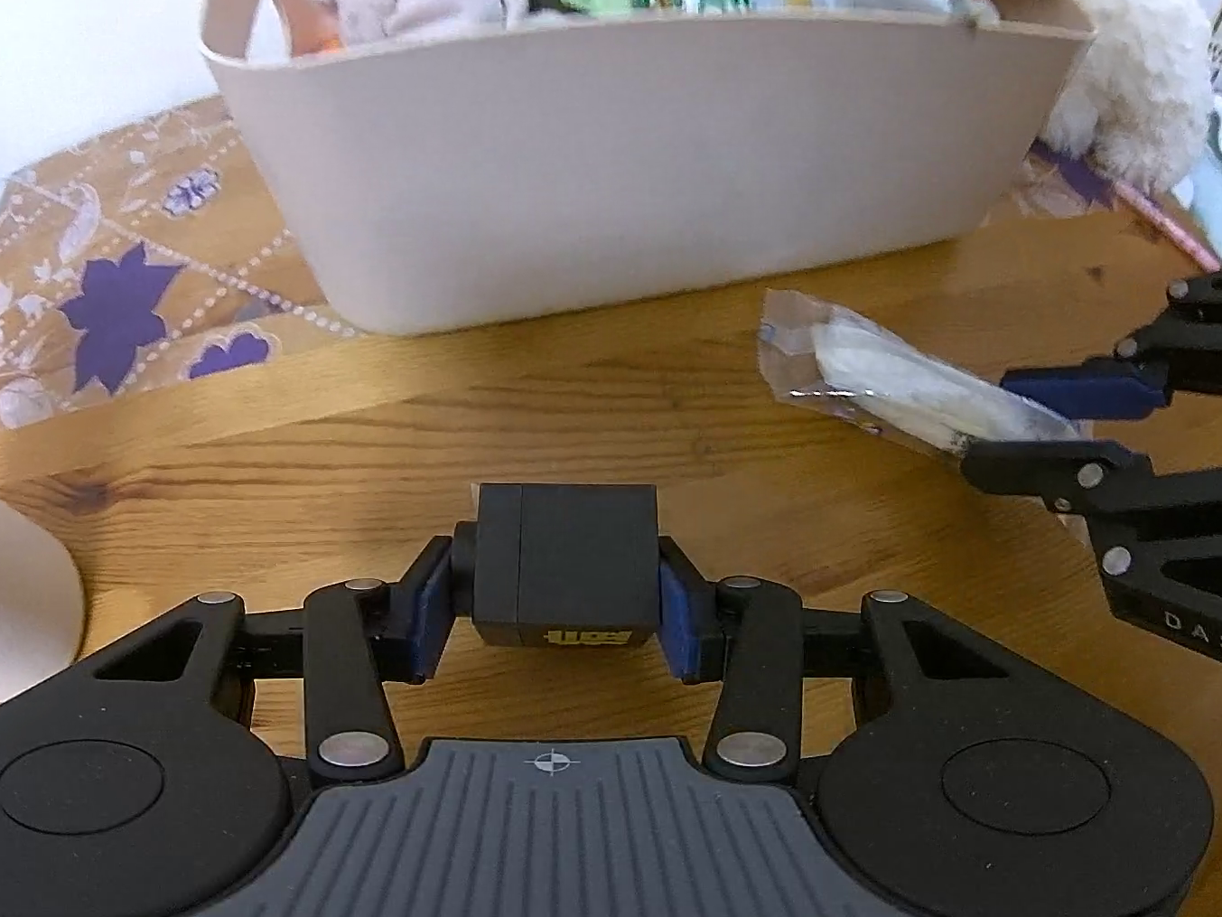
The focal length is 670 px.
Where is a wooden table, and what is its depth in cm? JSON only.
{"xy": [394, 434], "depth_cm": 22.6}
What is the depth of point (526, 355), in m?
0.24
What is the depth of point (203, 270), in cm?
25.0
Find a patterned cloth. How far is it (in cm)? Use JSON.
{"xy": [105, 307], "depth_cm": 23.2}
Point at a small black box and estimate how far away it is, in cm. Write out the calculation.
Position in the image: (565, 565)
Opposite edges: (475, 565), (658, 565)
Apparent size = 658 - 475 = 183 px
Actual size: about 3.5 cm
Distance from the camera = focal length * actual size / apparent size = 670 * 3.5 / 183 = 12.8 cm
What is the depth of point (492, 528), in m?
0.13
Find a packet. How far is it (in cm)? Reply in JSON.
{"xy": [890, 370], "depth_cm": 17.9}
